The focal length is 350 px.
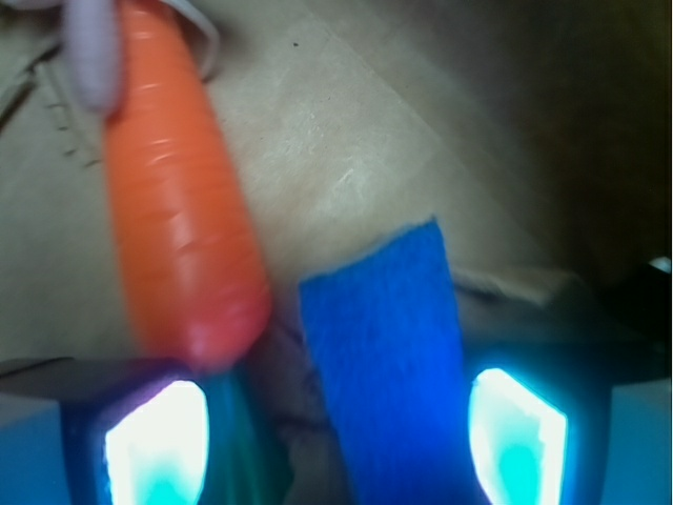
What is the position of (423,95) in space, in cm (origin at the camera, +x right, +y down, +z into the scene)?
(2.8, -4.4, 9.2)

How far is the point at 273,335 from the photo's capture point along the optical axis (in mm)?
91

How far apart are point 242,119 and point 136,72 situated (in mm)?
27

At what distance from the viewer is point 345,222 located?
0.093 meters

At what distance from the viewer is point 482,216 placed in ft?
0.313

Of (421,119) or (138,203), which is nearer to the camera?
(138,203)

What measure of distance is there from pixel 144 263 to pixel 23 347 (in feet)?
0.174

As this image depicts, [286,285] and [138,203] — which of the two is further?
[286,285]

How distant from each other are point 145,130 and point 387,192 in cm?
5.9

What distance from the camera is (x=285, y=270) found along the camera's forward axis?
9.2 centimetres

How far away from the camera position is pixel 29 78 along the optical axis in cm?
8.0

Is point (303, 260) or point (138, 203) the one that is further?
point (303, 260)

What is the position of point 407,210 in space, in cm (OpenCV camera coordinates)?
(2.4, -1.3, 9.4)

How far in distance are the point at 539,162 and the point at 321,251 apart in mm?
67

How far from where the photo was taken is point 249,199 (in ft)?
0.294

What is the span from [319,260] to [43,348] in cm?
7.6

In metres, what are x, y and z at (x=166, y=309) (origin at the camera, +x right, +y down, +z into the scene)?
(-0.030, 0.010, 0.066)

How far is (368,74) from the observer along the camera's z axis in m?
0.090

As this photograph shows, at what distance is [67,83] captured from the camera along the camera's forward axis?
0.082 m

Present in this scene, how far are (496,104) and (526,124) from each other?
0.40 inches

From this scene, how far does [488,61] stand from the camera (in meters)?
0.092
